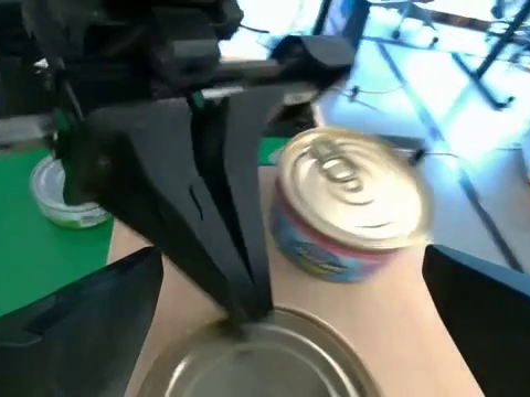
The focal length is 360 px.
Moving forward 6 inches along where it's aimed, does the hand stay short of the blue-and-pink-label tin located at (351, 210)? No
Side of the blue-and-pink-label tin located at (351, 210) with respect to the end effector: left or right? Right
